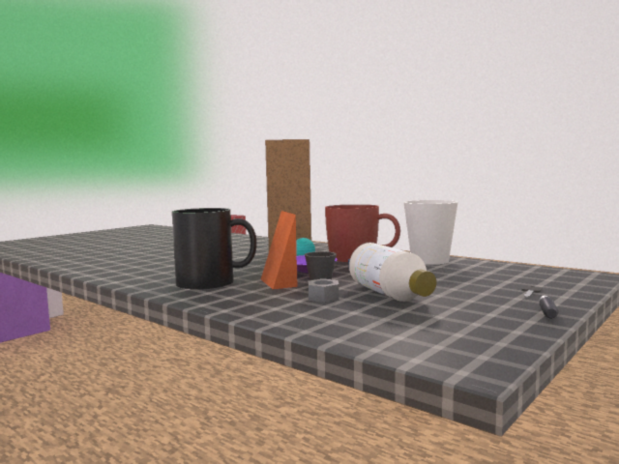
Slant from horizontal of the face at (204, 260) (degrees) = 90
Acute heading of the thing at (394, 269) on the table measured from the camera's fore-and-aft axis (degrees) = 23
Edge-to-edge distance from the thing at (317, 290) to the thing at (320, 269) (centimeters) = 5
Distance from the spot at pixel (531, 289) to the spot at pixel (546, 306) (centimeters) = 12
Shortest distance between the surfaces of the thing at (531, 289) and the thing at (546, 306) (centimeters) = 4
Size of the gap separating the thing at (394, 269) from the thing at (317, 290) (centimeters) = 3
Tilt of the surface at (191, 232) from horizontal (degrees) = 90
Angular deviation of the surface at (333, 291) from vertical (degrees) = 0
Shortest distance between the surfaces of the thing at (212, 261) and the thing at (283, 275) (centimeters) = 2
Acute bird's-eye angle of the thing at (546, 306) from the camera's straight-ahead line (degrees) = 18
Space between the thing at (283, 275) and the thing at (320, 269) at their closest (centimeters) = 2
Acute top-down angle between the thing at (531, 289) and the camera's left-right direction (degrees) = 58
